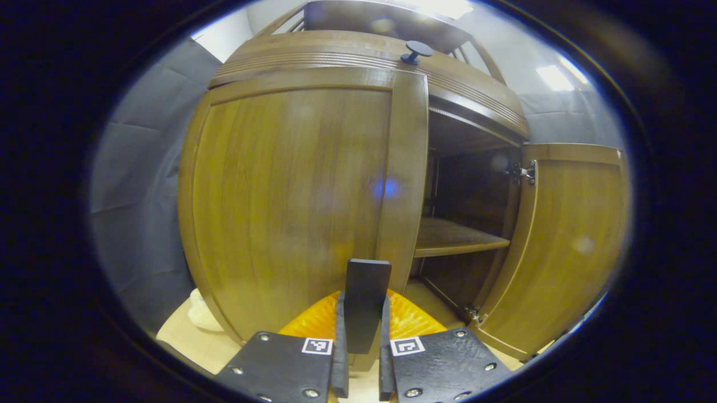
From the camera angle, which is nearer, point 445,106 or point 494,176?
point 445,106

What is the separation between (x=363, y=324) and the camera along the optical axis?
11.6 cm

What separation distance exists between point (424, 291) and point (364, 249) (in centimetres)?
50.9

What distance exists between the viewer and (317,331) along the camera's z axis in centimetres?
7.5

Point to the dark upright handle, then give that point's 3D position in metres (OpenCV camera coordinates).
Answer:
[365,301], at (0.005, 0.083, 0.116)

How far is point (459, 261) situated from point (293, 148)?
1.628 ft

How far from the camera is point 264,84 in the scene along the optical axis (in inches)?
4.96

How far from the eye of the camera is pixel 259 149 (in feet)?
0.46

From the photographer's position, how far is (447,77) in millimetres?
185

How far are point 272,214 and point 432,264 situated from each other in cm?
56.8

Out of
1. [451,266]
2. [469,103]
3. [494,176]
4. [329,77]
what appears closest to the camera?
[329,77]

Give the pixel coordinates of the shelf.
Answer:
(453, 241)

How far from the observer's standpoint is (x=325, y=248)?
0.16m

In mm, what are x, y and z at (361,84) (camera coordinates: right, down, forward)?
(3, -115, 128)

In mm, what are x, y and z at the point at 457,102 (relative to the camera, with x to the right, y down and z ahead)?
(138, -156, 191)

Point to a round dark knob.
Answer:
[416,51]

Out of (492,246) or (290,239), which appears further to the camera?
(492,246)

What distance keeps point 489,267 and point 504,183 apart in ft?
0.69

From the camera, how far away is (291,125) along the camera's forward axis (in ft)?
0.44

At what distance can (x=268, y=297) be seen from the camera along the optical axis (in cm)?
16.5
